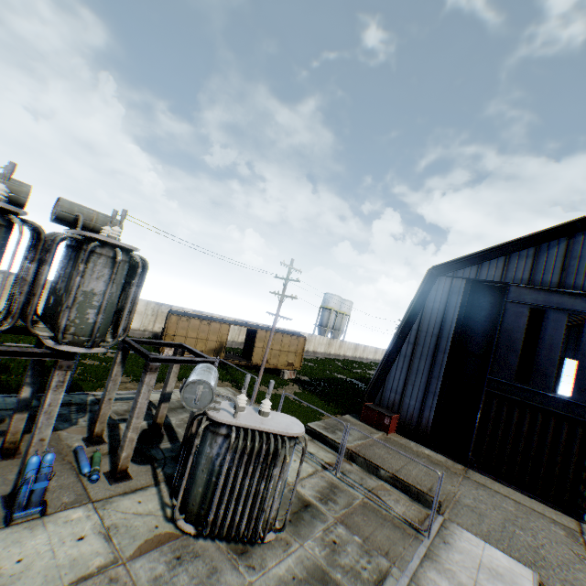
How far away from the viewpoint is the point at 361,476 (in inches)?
504

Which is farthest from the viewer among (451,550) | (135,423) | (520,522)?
(520,522)

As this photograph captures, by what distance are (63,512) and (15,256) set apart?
6.10m

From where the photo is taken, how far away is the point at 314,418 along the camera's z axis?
18516 millimetres

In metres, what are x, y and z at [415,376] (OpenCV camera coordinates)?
(7.91, 5.42, 18.95)

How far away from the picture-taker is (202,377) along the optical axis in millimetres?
7391

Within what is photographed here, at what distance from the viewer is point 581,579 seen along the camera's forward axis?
970cm

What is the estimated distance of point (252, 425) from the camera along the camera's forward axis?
7.66m

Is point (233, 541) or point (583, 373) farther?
point (583, 373)

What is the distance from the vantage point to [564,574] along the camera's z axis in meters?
9.81

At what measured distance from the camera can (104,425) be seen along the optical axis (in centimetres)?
1009

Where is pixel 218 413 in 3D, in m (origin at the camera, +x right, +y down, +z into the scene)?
(-1.99, 3.21, 7.82)

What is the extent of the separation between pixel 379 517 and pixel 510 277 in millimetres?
14674

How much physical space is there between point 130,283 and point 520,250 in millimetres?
19977

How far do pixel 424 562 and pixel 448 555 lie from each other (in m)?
1.24

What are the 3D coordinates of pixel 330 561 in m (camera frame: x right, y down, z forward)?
(0.98, 7.11, 7.75)

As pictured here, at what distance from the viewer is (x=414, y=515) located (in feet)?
35.9

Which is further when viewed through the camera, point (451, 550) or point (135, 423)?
point (451, 550)

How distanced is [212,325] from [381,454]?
53.6ft

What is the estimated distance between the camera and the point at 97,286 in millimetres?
7238

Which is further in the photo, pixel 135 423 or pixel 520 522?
pixel 520 522

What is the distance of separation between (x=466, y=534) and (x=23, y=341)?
23455mm

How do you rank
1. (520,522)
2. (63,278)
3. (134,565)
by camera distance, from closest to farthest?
(134,565) < (63,278) < (520,522)
